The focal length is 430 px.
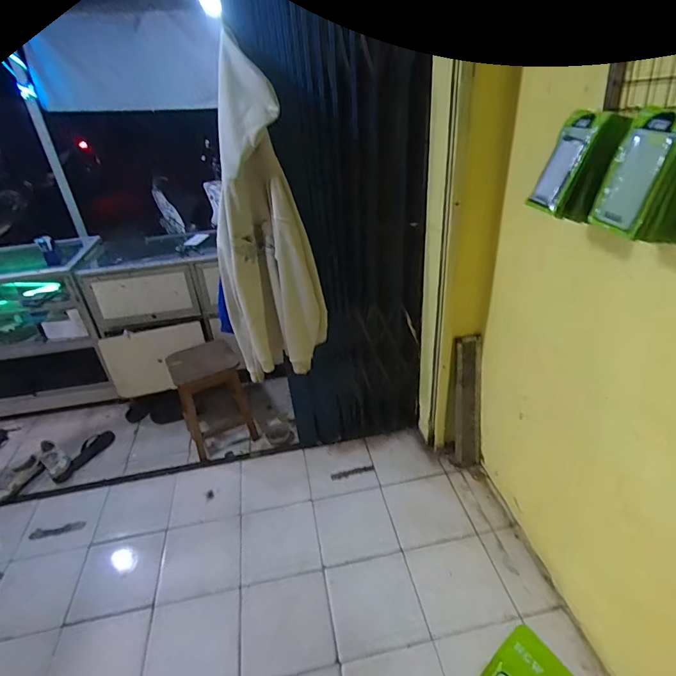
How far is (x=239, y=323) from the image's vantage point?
61.14 inches

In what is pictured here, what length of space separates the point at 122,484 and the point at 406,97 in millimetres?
2022

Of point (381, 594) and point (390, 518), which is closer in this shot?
point (381, 594)

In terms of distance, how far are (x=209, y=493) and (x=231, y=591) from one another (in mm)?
464

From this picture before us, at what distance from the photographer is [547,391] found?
1.40 meters

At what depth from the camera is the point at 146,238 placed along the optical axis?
244.8 cm

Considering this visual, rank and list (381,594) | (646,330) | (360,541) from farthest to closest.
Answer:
(360,541), (381,594), (646,330)

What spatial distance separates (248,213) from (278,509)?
1.20m

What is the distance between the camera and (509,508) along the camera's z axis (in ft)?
5.77

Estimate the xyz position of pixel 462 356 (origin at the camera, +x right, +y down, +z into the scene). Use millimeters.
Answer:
(516, 76, 1766)

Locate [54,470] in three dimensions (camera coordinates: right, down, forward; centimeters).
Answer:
(-133.0, 62.2, 199.7)

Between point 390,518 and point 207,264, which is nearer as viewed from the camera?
point 390,518

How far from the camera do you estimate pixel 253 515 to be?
1777 millimetres

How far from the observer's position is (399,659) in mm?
1322

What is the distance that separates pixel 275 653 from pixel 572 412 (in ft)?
3.97

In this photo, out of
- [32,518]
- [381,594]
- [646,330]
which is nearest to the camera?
[646,330]

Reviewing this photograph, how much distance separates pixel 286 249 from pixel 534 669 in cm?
133.0

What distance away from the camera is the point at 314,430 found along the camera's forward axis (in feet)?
6.88

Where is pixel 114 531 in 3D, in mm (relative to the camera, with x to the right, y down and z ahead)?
(-944, 814, 1798)

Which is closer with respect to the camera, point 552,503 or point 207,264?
point 552,503

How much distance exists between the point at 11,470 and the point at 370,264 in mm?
1963

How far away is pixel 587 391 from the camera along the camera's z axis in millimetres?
1204

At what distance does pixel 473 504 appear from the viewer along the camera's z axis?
1.80m
